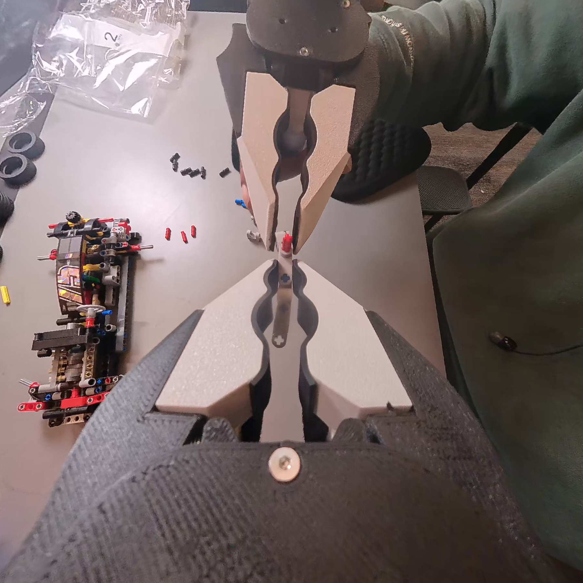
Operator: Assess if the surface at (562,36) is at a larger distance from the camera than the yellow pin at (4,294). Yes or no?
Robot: No.
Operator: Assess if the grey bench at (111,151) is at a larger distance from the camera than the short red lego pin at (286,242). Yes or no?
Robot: Yes.
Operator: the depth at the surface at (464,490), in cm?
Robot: 5.2
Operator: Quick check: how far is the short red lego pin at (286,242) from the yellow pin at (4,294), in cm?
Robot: 38.3
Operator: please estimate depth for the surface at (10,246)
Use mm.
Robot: 326
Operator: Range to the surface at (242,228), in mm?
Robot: 347
